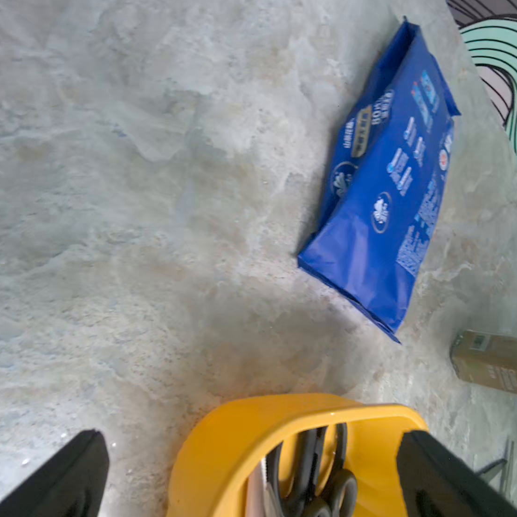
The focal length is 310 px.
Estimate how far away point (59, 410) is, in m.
0.144
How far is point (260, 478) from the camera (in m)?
0.188
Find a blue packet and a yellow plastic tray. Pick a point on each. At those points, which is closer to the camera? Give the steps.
Blue packet: pixel (365, 251), depth ≈ 22.4 cm
Yellow plastic tray: pixel (237, 433), depth ≈ 14.0 cm
Depths: 14.0 < 22.4
Answer: yellow plastic tray
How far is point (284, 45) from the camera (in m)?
0.216
